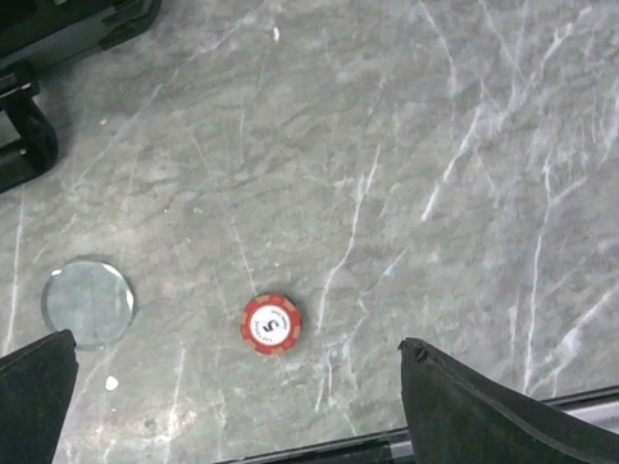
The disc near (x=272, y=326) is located twenty-two centimetres from the end effector's fingertips.
